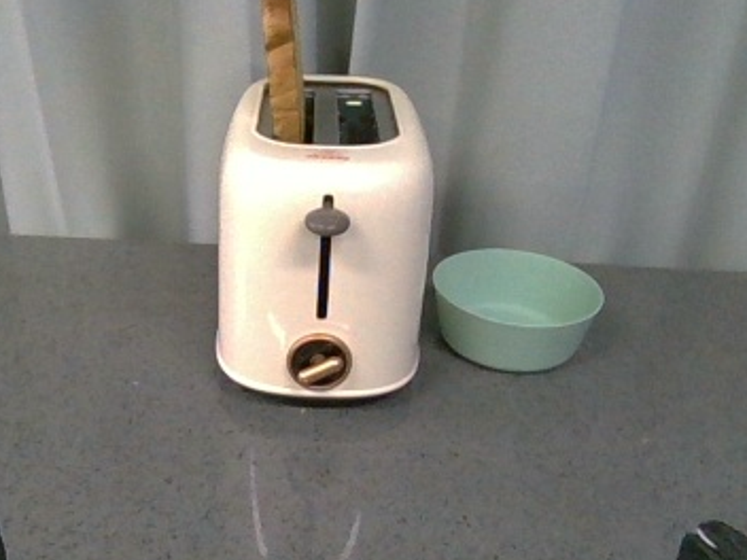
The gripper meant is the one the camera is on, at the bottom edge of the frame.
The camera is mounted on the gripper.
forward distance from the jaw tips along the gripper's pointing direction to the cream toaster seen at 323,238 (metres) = 0.37
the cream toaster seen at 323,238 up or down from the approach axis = down
